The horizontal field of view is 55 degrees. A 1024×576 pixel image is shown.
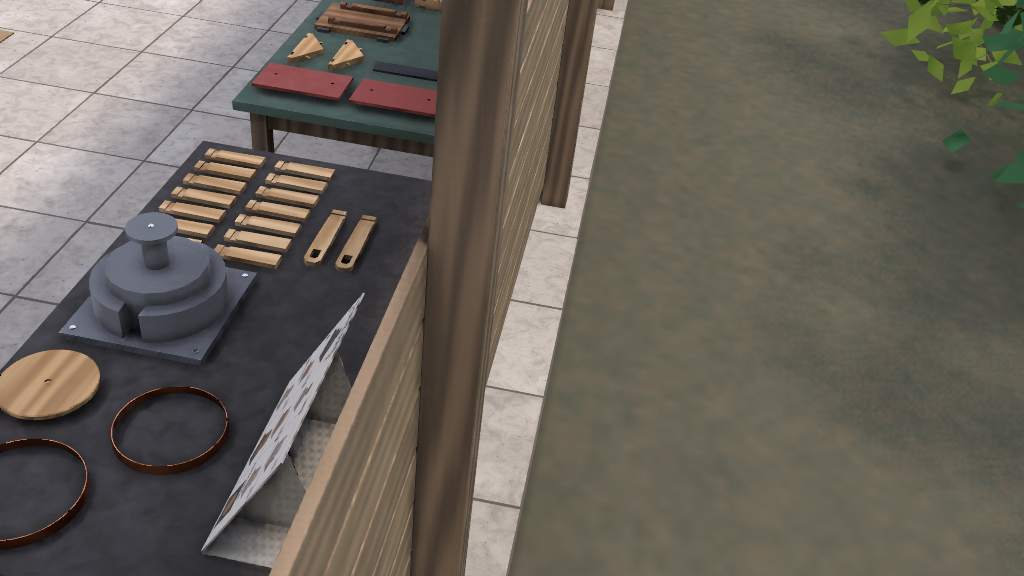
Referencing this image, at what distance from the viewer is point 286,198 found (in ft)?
8.001

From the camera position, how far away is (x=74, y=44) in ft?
15.469

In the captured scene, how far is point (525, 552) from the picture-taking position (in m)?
2.654

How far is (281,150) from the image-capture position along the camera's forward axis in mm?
4132

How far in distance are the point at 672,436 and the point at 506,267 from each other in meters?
0.747

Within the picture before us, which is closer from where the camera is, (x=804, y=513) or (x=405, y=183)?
(x=405, y=183)

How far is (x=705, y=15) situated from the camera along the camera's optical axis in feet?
19.180

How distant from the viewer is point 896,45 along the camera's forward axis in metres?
5.542

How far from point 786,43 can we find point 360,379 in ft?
16.289

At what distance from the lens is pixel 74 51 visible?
4.657 m

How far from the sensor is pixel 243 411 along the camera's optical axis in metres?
1.875

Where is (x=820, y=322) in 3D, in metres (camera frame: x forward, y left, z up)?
(3.587, -1.129, -0.126)

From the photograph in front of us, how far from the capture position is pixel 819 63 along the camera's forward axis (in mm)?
5448

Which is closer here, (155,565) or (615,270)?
(155,565)

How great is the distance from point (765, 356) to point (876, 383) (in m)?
0.379

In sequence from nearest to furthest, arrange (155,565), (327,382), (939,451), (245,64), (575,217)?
(155,565) < (327,382) < (939,451) < (575,217) < (245,64)

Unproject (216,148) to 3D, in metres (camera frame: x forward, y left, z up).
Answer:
(2.614, 0.788, 0.372)

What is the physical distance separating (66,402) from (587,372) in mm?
1795

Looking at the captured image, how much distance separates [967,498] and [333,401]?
210.0 centimetres

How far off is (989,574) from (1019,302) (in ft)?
4.741

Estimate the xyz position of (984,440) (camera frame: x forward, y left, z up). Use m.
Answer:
(3.177, -1.531, -0.494)

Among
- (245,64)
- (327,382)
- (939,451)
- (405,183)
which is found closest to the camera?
(327,382)

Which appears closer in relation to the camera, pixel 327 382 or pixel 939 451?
pixel 327 382
